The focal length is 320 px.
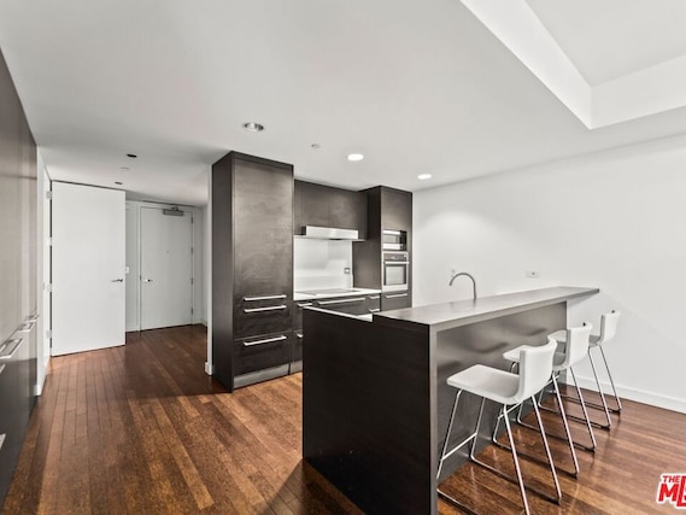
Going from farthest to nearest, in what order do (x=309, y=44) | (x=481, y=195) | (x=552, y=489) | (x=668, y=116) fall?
(x=481, y=195)
(x=668, y=116)
(x=552, y=489)
(x=309, y=44)

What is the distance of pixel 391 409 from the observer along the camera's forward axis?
159 cm

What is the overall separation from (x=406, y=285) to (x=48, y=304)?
4910mm

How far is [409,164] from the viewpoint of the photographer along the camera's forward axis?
3.69 metres

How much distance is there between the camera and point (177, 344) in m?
4.87

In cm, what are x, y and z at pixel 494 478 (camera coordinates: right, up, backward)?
(91, -133, -197)

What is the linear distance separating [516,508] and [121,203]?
221 inches

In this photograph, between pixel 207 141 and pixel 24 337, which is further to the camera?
pixel 207 141

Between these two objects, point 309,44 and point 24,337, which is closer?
point 309,44

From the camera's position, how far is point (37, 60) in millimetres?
1661

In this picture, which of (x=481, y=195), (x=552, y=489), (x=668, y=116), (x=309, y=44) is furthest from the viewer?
(x=481, y=195)

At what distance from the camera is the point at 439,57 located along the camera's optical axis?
1699 mm

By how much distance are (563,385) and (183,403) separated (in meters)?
3.83

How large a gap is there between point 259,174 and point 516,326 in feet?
9.09

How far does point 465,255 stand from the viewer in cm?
445

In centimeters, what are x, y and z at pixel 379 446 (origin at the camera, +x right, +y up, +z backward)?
(18, -96, -164)

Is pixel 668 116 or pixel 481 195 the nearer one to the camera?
pixel 668 116

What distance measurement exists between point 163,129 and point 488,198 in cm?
373

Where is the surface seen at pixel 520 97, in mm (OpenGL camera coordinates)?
(1158, 1055, -2160)

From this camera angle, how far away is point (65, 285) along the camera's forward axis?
13.9 feet

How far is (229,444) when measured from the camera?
88.8 inches

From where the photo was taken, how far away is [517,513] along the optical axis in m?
1.70

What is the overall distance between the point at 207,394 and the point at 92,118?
2.58m
